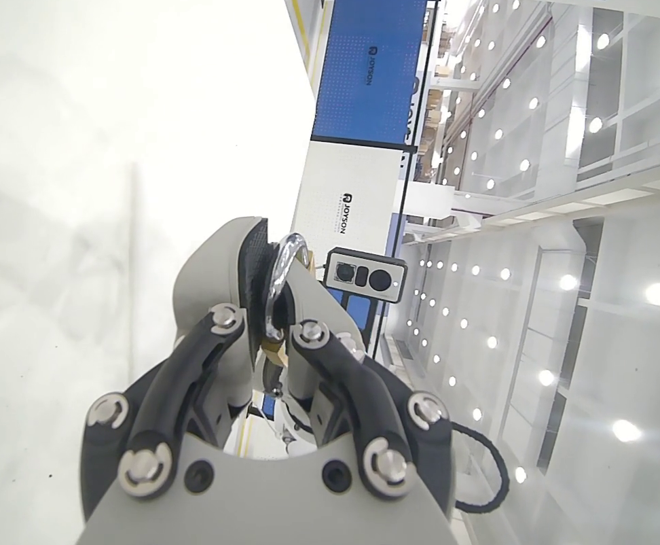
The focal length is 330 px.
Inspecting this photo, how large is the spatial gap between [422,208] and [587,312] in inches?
100.02

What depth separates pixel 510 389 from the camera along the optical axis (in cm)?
520.7

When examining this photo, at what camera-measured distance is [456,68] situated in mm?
6292

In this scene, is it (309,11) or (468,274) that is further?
(468,274)

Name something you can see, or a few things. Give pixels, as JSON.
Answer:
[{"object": "silver shackle", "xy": [285, 263]}]

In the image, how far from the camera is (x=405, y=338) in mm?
7447

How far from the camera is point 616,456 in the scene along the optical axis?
3.668m

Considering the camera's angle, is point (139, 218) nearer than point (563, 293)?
Yes

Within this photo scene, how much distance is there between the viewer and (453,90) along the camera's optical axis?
20.599ft

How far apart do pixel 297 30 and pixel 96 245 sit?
3015 mm

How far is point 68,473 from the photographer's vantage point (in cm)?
21.2

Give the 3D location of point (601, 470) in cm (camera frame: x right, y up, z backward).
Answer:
(290.0, -211.7, -378.5)

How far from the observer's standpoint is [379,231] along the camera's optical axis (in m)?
3.174

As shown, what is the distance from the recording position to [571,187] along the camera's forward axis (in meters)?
4.541

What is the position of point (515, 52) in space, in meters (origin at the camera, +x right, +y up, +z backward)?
(3.080, 3.625, -5.467)

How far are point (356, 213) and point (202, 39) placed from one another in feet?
9.771

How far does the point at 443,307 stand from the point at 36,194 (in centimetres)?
726.8

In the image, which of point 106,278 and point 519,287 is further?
point 519,287
